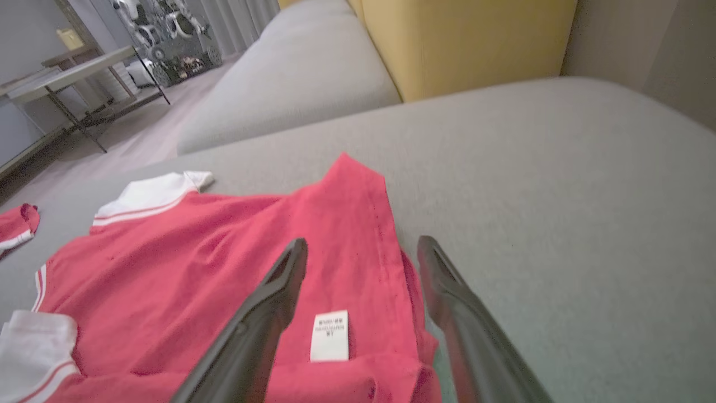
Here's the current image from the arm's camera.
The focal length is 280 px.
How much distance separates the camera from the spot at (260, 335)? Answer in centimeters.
7.0 centimeters

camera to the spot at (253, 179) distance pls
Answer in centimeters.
35.0 centimeters

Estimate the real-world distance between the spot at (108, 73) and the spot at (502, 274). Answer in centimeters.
380.9 centimeters

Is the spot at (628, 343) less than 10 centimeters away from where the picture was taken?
no

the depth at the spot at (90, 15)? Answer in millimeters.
2630 millimeters

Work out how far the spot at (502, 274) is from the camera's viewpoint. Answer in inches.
8.0 inches

